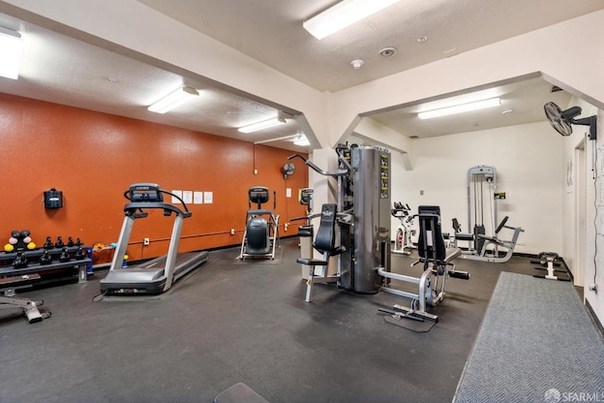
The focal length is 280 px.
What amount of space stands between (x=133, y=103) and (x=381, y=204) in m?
4.37

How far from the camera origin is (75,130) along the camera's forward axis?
479cm

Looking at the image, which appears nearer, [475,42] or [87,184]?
[475,42]

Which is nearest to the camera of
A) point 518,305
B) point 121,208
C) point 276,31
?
point 276,31

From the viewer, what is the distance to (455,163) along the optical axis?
7.06 metres

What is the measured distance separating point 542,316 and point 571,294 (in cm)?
121

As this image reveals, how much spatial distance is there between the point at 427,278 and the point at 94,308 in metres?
3.99

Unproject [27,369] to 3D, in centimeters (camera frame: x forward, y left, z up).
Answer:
(214, 213, -130)

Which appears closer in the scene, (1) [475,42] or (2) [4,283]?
(1) [475,42]

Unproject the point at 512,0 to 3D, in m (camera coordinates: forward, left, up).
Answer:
(2.28, -1.74, 1.66)

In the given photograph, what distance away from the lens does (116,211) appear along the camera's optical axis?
529cm

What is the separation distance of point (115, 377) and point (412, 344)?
2409 millimetres

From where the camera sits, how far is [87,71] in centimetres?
341

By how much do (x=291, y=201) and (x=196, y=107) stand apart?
4862 millimetres

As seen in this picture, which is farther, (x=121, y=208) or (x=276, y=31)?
(x=121, y=208)

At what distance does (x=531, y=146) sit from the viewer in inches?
240

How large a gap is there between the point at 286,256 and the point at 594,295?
4.80 metres

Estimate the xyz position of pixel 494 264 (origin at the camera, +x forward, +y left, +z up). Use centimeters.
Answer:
(548, -378, -125)

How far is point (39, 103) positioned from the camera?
4.40 metres

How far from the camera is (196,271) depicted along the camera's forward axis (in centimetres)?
501

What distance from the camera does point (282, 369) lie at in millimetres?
2130

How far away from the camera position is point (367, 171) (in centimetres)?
388

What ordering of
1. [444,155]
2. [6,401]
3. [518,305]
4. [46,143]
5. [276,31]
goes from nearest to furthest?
1. [6,401]
2. [276,31]
3. [518,305]
4. [46,143]
5. [444,155]
